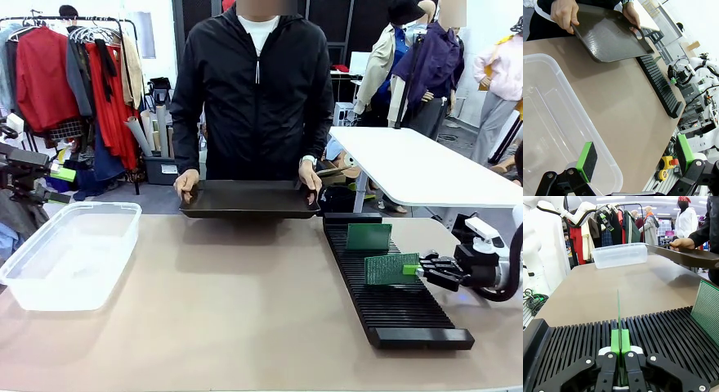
- the rack near <561, 343> distance from lens: 9 in.
- the surface at <589, 220> distance from lens: 70 in.
- the surface at <684, 348> distance from lens: 8 in.
- the surface at <670, 220> distance from lens: 273 in.
- the surface at <600, 303> distance from lens: 16 in.
- the surface at <635, 317> distance from lens: 11 in.
- the rack near <561, 343>–the surface at <684, 348> distance: 8 in.
